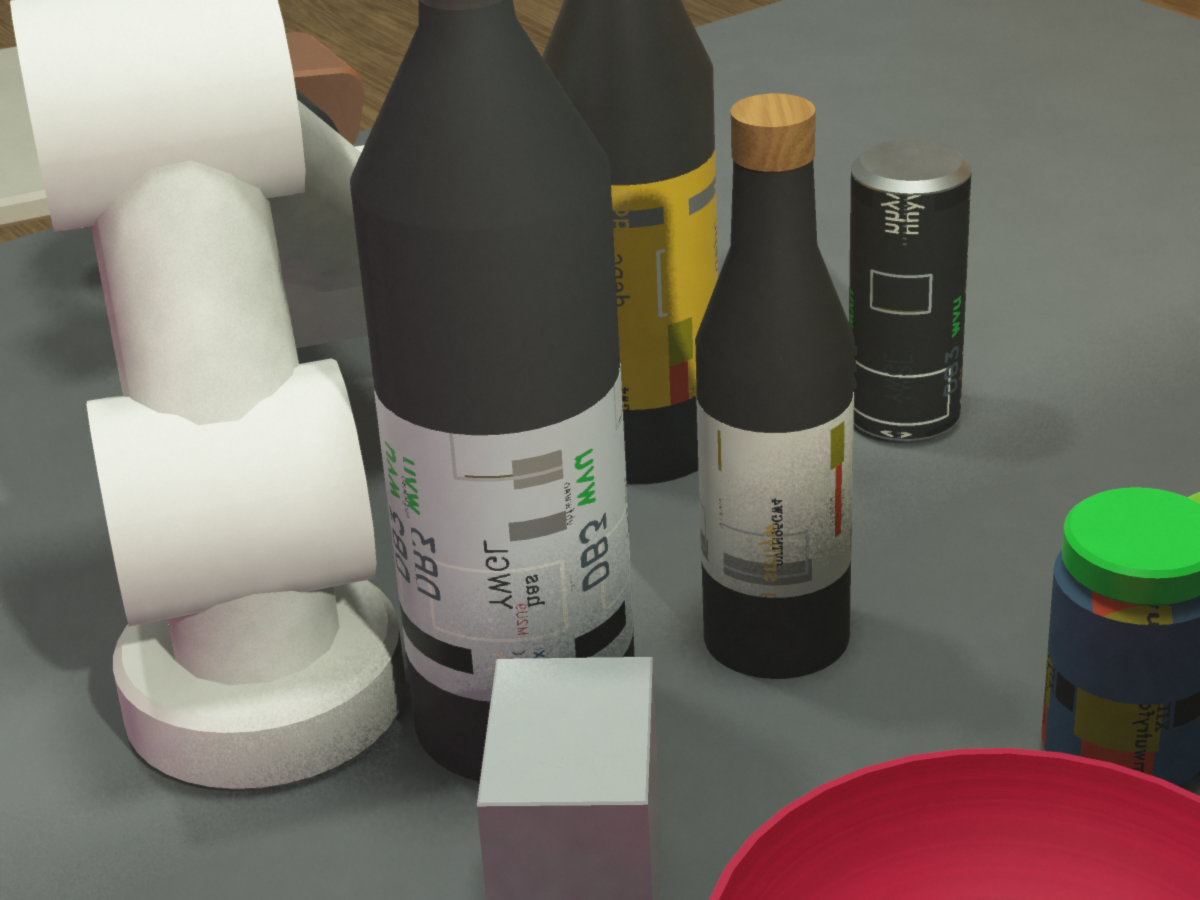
### Less than 0.34 meters from the camera: is that where pixel x=105, y=837 is? Answer yes or no.
No

### Which is at less depth: the bottle at pixel x=775, y=414 or the can at pixel x=908, y=287?
the bottle

### I'd like the distance from the camera to the block at pixel x=571, y=781.
It's about 0.684 meters away.

### depth of the jar at pixel x=1127, y=634
Its depth is about 0.749 meters.

